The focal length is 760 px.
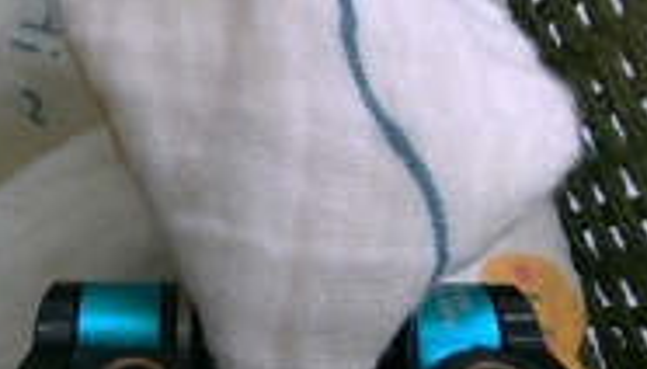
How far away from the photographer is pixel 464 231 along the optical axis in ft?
0.269

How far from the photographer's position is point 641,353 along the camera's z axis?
0.658 ft

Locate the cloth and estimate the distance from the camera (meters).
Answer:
(276,99), 0.078 meters

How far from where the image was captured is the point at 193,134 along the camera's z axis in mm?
78

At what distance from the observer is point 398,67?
3.19 inches

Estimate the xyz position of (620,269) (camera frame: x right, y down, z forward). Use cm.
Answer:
(7.1, 2.1, 19.8)

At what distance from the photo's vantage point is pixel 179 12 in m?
0.079

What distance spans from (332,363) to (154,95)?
3.4 cm

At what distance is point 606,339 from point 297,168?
15.7 cm

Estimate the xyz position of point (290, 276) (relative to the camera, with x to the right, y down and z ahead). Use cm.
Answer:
(-0.4, 0.9, 7.7)

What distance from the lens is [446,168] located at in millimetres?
81

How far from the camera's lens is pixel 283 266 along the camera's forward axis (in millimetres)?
77

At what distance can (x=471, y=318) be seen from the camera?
0.084 m
